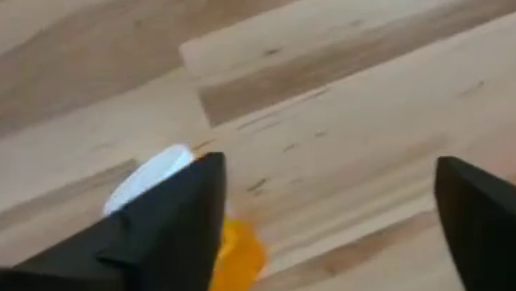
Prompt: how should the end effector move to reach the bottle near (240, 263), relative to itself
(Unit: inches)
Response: left: 1.5 inches, down: 3.8 inches and forward: 3.4 inches

